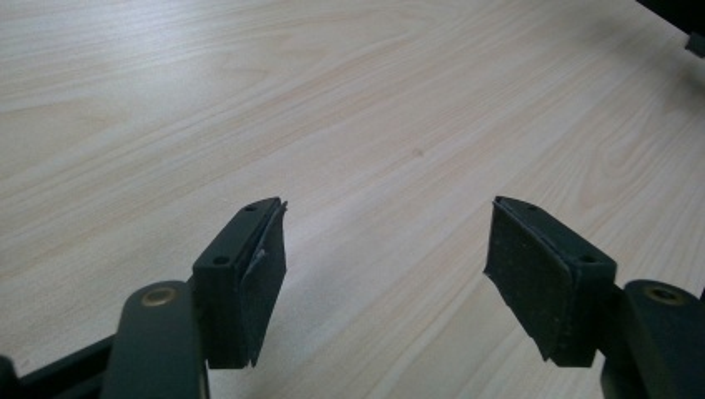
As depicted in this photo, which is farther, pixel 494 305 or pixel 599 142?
pixel 599 142

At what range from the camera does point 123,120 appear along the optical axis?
0.16 m

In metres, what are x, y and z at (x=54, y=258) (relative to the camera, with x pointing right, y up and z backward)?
(-0.106, -0.021, -0.127)

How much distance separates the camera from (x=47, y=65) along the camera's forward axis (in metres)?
0.17

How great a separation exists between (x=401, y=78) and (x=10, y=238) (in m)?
0.20

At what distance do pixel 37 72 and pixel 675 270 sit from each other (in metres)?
0.34

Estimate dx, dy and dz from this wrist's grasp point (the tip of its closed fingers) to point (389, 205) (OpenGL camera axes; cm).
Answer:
(0.8, 0.5, -5.9)

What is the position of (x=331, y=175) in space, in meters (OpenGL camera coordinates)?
(-0.010, 0.012, -0.174)

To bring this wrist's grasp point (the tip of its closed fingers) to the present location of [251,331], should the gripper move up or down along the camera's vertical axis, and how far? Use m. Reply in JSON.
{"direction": "down", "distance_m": 0.020}

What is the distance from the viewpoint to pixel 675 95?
0.30 metres

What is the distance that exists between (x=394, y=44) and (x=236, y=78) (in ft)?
0.36

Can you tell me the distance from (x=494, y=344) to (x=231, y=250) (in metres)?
0.12

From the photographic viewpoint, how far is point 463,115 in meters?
0.22

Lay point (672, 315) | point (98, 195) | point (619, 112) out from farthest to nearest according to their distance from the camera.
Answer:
point (619, 112), point (98, 195), point (672, 315)

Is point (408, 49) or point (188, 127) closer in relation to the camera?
point (188, 127)

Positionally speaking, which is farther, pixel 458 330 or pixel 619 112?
pixel 619 112

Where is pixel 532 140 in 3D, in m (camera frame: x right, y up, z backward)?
(0.112, 0.037, -0.224)

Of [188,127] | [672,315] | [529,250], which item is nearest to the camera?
[672,315]

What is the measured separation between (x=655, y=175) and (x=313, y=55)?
0.767 feet

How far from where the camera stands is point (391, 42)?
0.24 metres

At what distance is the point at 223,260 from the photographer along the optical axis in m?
0.07

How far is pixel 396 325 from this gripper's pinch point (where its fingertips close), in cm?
5.2

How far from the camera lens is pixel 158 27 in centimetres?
19.9

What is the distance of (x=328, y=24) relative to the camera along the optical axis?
0.24 meters

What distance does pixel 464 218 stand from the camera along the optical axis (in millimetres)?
179

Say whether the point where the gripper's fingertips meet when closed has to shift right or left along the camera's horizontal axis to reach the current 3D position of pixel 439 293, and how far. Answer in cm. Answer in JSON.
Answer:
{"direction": "right", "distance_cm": 2.8}

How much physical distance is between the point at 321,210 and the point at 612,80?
0.28 m
